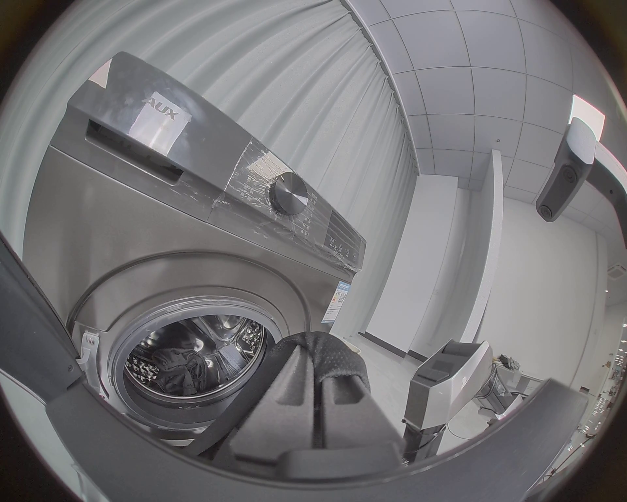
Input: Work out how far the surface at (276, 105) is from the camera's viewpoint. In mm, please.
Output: 671
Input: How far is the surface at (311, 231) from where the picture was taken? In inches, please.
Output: 10.8
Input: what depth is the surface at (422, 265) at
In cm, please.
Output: 227.2
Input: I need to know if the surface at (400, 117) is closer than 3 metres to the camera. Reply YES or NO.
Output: YES
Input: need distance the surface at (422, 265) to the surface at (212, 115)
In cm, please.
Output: 278.0
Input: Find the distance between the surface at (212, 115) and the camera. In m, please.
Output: 0.138
